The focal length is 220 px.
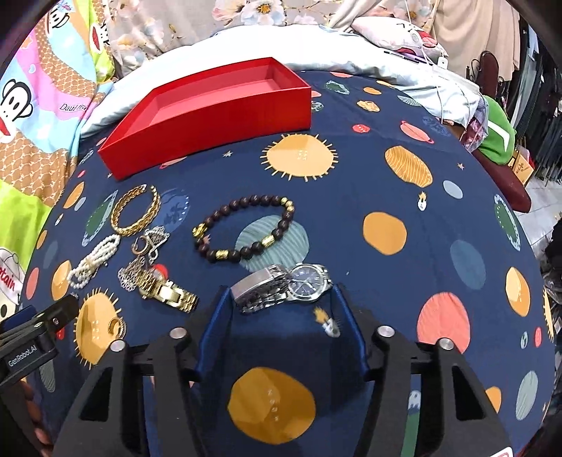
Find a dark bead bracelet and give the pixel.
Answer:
(246, 229)

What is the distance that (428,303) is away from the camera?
0.112 metres

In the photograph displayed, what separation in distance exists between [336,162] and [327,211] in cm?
5.8

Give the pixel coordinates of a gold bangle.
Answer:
[135, 211]

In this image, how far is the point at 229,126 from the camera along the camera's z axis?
0.627 feet

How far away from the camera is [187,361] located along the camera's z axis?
0.061m

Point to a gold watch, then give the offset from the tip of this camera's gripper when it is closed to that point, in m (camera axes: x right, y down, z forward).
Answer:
(169, 294), offset (-0.072, -0.001, -0.008)

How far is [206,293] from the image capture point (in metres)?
0.129

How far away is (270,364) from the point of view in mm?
104

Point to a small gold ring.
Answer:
[116,325]

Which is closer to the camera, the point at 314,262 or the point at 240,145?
the point at 314,262

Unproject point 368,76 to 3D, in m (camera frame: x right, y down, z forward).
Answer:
(0.191, -0.354, 0.357)

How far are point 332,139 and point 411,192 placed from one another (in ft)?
0.313

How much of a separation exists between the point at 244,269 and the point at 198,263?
34 millimetres

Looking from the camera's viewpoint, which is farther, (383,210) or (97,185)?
(97,185)

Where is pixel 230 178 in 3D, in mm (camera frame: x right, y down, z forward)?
(-45, -51, 182)

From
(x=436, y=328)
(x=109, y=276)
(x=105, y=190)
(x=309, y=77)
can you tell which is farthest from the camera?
(x=309, y=77)

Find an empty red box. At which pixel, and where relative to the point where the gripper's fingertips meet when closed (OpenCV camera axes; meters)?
(218, 113), offset (-0.061, -0.153, 0.046)

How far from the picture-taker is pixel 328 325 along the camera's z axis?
0.113m

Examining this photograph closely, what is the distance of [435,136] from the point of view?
0.215 meters

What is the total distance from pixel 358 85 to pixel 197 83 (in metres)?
0.300

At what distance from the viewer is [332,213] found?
0.155 meters

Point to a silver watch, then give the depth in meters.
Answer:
(285,287), 0.123 meters
